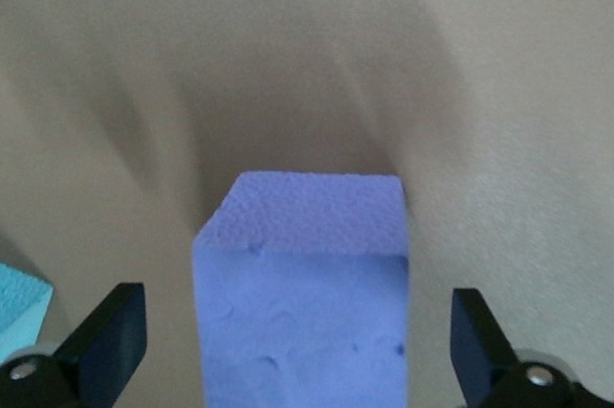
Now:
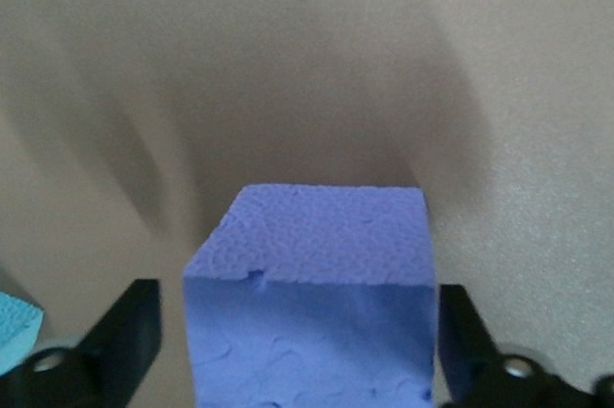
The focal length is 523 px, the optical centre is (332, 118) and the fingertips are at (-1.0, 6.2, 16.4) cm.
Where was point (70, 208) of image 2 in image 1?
[81, 190]
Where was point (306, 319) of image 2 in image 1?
[298, 285]
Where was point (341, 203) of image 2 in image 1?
[329, 188]
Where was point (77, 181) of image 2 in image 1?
[87, 165]
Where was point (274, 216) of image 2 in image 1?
[269, 199]
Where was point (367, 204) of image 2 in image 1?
[351, 189]
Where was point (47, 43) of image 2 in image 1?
[62, 41]
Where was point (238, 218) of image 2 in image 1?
[237, 200]
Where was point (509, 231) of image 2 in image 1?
[477, 215]
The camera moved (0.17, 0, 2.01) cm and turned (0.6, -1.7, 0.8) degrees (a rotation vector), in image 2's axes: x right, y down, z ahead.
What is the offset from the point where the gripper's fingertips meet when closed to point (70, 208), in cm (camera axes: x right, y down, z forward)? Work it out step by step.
Match in image 1: (81, 190)
Lens distortion: small
Corrected for the turn = (81, 190) rotated by (-0.6, 1.7, -0.8) degrees = (101, 198)
Parallax in x = 101 − 70 = 31 px
Pixels from centre = 101 − 332 = -231 px
Depth = (focal length × move right − pixels from centre × move ahead) / parallax = (523 × 0.17 − (-231) × 2.01) / 31 = (88.91 − (-464.31)) / 31 = 553.22 / 31 = 17.8 cm
Right of the camera = (x − centre x) × depth / focal length = (70 − 332) × 17.8 / 523 = -8.9 cm
Down from the camera = (y − centre y) × depth / focal length = (208 − 118) × 17.8 / 523 = 3.1 cm
From the fingertips = (right, down, depth) − fingertips = (-8.9, 3.1, 17.8) − (-1.0, 6.2, 16.4) = (-7.9, -3.1, 1.4) cm
Would the fingertips close on that exact spot? no
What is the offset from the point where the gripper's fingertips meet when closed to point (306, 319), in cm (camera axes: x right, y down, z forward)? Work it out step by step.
Match in image 1: (298, 285)
Lens distortion: small
Corrected for the turn = (298, 285) rotated by (-0.6, 1.7, -0.8) degrees = (316, 291)
Parallax in y = 291 − 319 = -28 px
Pixels from centre = 291 − 118 = 173 px
Depth = (focal length × move down − pixels from centre × move ahead) / parallax = (523 × 0 − 173 × 2.01) / (-28) = (0 − 347.73) / (-28) = -347.73 / (-28) = 12.4 cm
Right of the camera = (x − centre x) × depth / focal length = (306 − 332) × 12.4 / 523 = -0.6 cm
Down from the camera = (y − centre y) × depth / focal length = (319 − 118) × 12.4 / 523 = 4.8 cm
From the fingertips = (right, down, depth) − fingertips = (-0.6, 4.8, 12.4) − (-1.0, 6.2, 16.4) = (0.4, -1.4, -4.0) cm
Would the fingertips close on that exact spot? maybe
